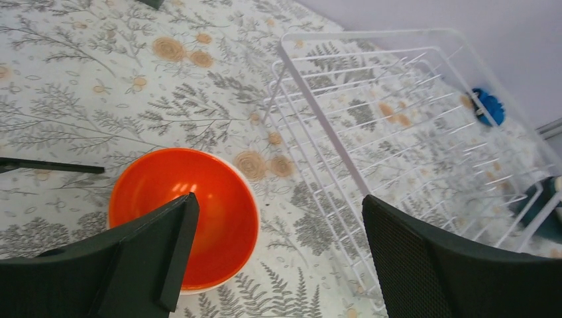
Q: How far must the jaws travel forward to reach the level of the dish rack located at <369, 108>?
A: 30cm or so.
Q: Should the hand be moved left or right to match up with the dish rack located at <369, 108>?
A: It's right for the dish rack located at <369, 108>.
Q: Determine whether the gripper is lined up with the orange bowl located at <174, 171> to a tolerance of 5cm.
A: no
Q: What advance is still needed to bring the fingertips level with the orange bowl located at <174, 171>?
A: 7cm.
